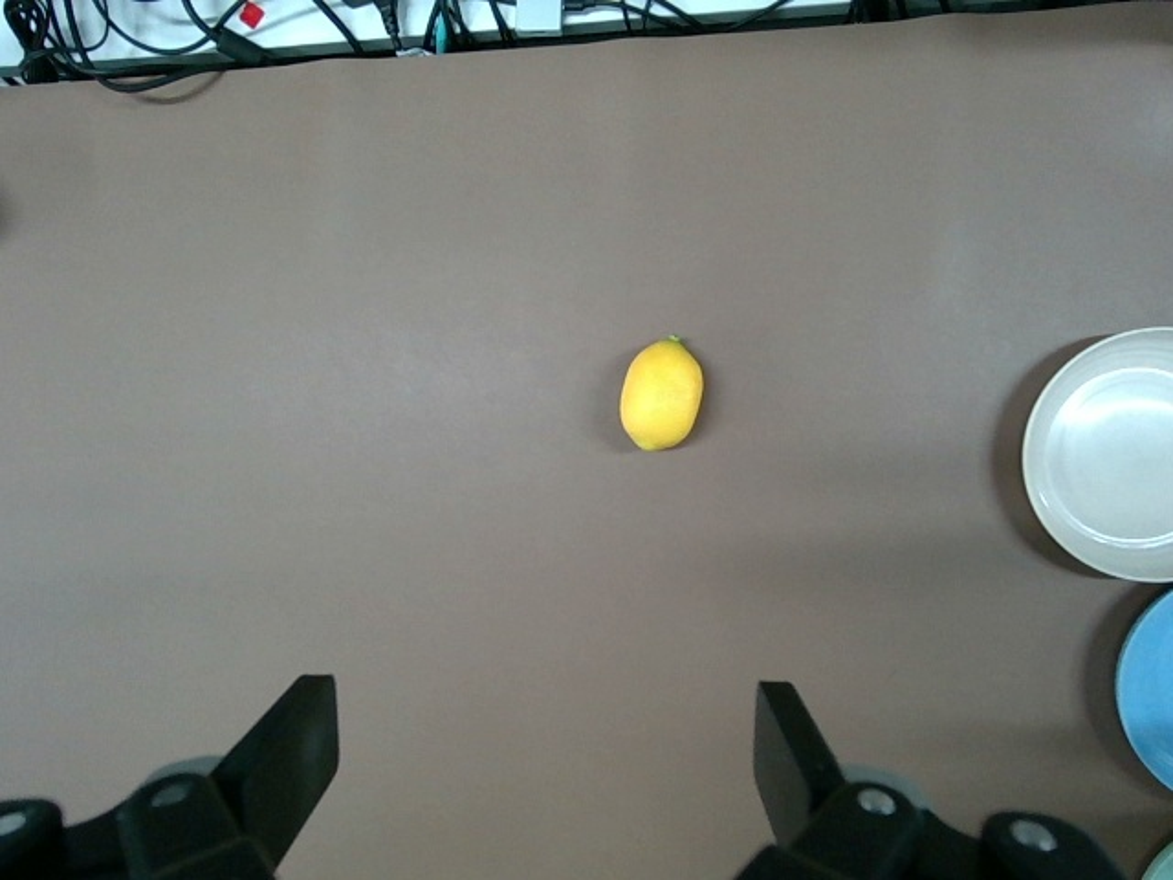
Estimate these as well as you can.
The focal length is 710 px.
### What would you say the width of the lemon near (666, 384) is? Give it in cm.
5.9 cm

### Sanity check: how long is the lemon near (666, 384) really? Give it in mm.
92 mm

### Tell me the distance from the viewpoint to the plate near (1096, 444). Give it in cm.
56.0 cm

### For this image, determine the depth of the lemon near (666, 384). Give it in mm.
542 mm

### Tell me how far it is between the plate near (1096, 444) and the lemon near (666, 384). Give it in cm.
34.9 cm

